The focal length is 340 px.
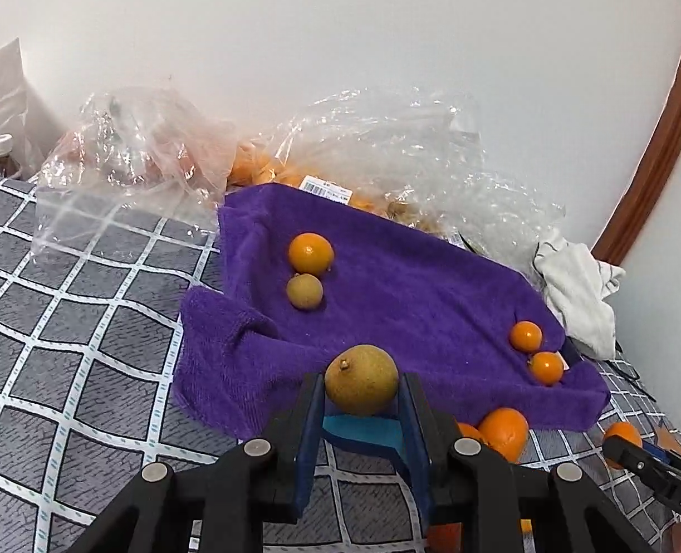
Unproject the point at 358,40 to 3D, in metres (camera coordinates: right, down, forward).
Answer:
(0.018, -0.310, 0.370)

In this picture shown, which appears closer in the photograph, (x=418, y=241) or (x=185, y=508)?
(x=185, y=508)

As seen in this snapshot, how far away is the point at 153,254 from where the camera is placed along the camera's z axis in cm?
21.5

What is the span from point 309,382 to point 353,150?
35.7cm

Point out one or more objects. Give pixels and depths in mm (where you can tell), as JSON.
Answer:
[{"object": "purple towel", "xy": [411, 298], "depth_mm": 303}, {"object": "yellow-brown round fruit", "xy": [361, 380], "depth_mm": 115}, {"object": "bottle", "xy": [0, 156]}, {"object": "brownish fruit", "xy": [304, 290], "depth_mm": 222}]

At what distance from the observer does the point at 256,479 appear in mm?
69

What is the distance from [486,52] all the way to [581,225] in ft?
1.387

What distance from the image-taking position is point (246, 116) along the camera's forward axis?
40.6 cm

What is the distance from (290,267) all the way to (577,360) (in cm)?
30.1

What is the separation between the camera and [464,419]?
0.182m

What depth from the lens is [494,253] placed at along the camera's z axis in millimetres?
479

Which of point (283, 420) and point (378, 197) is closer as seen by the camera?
point (283, 420)

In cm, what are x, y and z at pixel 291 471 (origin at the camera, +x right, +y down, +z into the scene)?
(-1.2, 4.6, 7.2)

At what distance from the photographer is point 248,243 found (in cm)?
21.6

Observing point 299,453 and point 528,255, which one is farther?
point 528,255

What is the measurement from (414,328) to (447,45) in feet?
1.297

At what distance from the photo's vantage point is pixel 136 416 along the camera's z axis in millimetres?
124

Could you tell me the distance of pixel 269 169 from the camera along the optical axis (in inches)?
14.71
